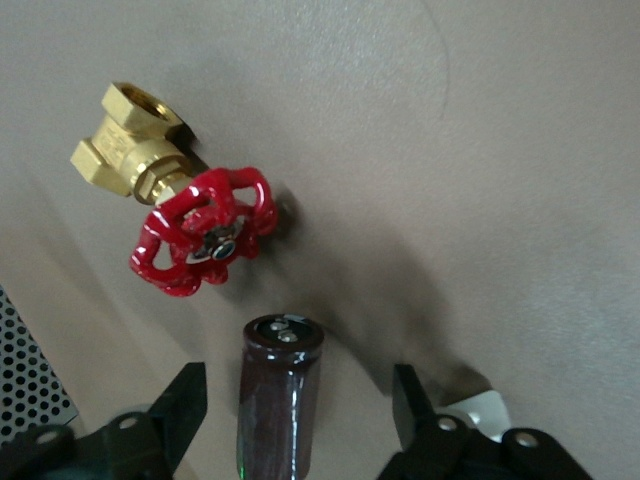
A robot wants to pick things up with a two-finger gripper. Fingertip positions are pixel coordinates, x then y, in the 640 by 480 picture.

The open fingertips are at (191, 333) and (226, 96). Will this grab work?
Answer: Yes

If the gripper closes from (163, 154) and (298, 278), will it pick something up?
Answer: Yes

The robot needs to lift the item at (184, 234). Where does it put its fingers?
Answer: [[174, 184], [273, 267]]

